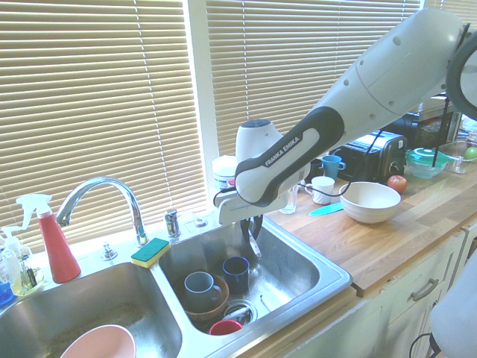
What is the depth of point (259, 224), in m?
0.79
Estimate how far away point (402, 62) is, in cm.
37.0
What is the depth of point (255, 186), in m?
0.54
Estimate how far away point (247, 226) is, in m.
0.78
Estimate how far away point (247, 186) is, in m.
0.55
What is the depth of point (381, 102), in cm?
39.9
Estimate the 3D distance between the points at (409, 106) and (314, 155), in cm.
14.5
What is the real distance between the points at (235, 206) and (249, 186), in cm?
18.8
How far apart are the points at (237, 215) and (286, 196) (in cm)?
14.1
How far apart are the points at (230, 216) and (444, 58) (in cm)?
52.1
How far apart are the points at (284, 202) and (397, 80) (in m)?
0.45
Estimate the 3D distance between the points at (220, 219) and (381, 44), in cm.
49.3
